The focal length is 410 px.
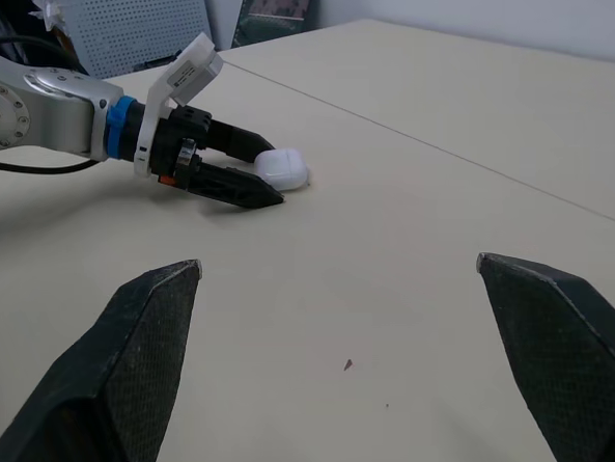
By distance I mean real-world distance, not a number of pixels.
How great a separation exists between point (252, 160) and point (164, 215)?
0.332 feet

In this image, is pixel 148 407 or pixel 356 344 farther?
pixel 356 344

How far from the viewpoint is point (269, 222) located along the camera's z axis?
1.058ft

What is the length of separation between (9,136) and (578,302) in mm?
361

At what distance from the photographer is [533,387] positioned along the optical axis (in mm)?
79

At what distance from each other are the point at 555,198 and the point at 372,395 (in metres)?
0.234

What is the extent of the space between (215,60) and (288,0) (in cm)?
94.3

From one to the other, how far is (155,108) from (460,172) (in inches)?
10.47

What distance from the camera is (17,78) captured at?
285 millimetres

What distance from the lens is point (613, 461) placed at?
0.201 ft

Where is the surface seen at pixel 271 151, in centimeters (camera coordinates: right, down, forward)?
(-3.3, -7.2, 36.3)

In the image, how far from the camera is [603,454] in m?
0.061

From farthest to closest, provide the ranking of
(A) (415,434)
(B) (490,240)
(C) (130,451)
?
(B) (490,240)
(A) (415,434)
(C) (130,451)

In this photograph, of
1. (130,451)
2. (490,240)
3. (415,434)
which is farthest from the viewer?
(490,240)

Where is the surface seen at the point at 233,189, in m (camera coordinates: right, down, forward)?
(-0.059, -0.034, 0.321)

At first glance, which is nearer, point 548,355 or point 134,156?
point 548,355

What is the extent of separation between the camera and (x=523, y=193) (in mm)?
329

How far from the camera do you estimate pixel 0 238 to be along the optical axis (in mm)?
320

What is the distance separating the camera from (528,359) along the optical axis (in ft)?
0.266

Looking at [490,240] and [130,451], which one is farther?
[490,240]

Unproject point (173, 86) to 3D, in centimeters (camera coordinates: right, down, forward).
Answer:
(-10.0, -10.9, 30.0)

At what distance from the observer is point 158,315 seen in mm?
76

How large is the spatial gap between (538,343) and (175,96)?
300mm
